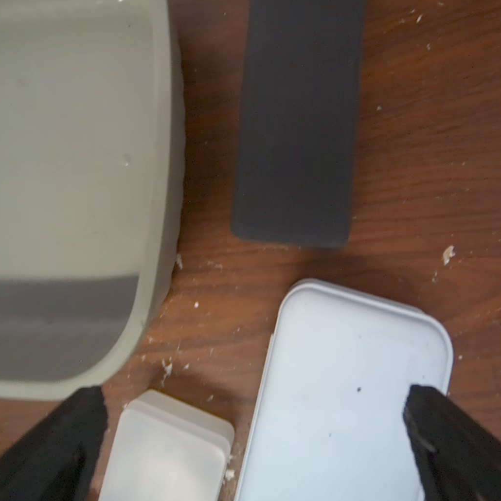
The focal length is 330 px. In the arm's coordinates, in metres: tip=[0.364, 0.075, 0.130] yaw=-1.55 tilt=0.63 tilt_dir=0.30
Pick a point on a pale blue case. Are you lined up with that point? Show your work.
Pale blue case: pixel (341, 382)
Where the gripper would land if lowered vertically: (269, 343)
Gap right in the image ≈ 0.038 m
Gap up in the image ≈ -0.016 m
Image right, in the arm's axes = (cos(yaw), sin(yaw)) = (cos(-1.55), sin(-1.55)) = (0.021, -1.000)
Image up, in the arm's axes = (-sin(yaw), cos(yaw)) = (1.000, 0.021)
Move = gap right × image right + gap up × image up = 0.038 × (0.021, -1.000) + (-0.016) × (1.000, 0.021) = (-0.015, -0.038) m
Target = tip + move = (0.364, 0.075) + (-0.015, -0.038) = (0.349, 0.037) m
Length of the move = √((-0.015)² + (-0.038)²) = 0.041 m
Lined up (within 0.02 m)? 0.041 ≥ 0.02, so no
